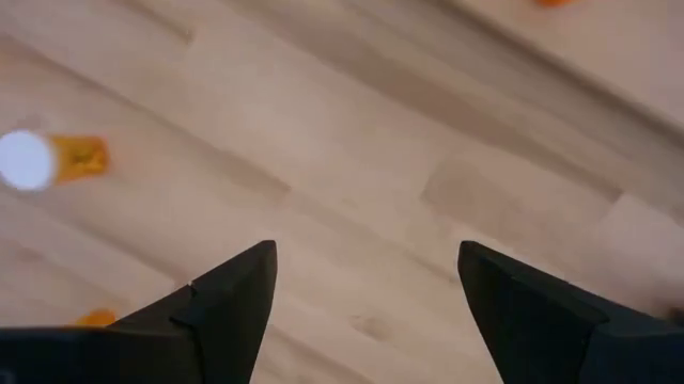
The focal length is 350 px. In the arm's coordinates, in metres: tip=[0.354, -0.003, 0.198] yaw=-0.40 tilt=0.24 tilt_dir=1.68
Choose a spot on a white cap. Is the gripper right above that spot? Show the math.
White cap: at (27, 156)
Spot straight below the gripper: (379, 181)
Offset right in the image: about -0.267 m
Offset up in the image: about 0.024 m
Image right, in the arm's axes = (cos(yaw), sin(yaw)) = (cos(-0.40), sin(-0.40)) = (0.921, -0.389)
Image up, in the arm's axes = (-sin(yaw), cos(yaw)) = (0.389, 0.921)
Move = offset right * image right + offset up * image up = -0.267 * (0.921, -0.389) + 0.024 * (0.389, 0.921) = (-0.237, 0.126) m
New position = tip + move = (0.354, -0.003) + (-0.237, 0.126) = (0.117, 0.123) m
Length of the move = sqrt((-0.237)^2 + 0.126^2) = 0.268 m
Lined up (within 0.02 m)? 0.268 >= 0.02, so no
